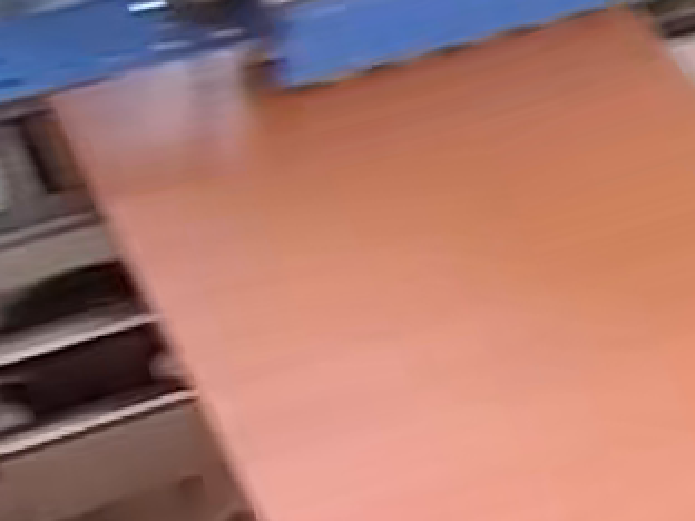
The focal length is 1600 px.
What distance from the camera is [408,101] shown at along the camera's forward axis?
1.014m

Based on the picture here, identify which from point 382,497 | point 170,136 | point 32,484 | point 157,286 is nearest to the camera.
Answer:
point 382,497

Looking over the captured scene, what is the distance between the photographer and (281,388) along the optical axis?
82.5 cm

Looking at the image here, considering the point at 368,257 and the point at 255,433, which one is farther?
the point at 368,257

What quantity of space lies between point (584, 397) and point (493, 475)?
6.9 cm

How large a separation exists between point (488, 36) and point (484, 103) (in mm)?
61

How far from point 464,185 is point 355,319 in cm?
12.6

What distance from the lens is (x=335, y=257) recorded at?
35.07 inches

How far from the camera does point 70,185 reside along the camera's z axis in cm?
97.3

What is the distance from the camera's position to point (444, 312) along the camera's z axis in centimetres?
86.3

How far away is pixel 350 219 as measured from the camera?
3.019 feet

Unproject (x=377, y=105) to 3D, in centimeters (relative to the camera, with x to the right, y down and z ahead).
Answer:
(1.9, -9.8, 101.0)

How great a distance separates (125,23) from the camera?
97.1cm

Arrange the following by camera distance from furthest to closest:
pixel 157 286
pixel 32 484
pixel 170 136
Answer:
pixel 32 484 > pixel 170 136 > pixel 157 286

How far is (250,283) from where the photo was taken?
2.861 feet

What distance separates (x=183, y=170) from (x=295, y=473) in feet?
0.781

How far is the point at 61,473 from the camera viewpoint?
1.137 meters

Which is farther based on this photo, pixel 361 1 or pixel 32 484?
pixel 32 484

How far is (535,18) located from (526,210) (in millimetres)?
180

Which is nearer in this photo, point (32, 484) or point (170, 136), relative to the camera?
point (170, 136)

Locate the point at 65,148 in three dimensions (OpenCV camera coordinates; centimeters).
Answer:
(-17.3, -6.9, 97.3)

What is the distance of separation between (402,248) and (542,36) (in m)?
0.224

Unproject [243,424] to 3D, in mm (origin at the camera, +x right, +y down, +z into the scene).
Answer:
(-52, 83, 812)
